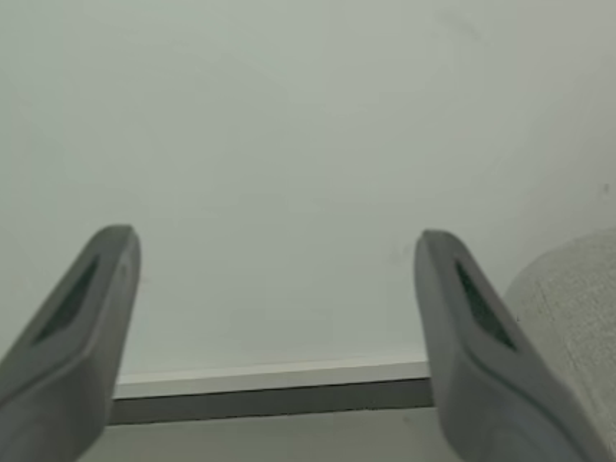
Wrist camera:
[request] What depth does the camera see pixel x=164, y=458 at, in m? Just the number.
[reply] 0.813
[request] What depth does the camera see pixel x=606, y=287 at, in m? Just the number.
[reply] 0.411
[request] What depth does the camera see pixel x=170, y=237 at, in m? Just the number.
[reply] 0.743
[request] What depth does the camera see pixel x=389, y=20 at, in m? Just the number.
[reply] 0.632
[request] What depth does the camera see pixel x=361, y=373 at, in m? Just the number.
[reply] 0.798
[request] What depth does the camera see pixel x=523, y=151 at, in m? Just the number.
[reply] 0.682
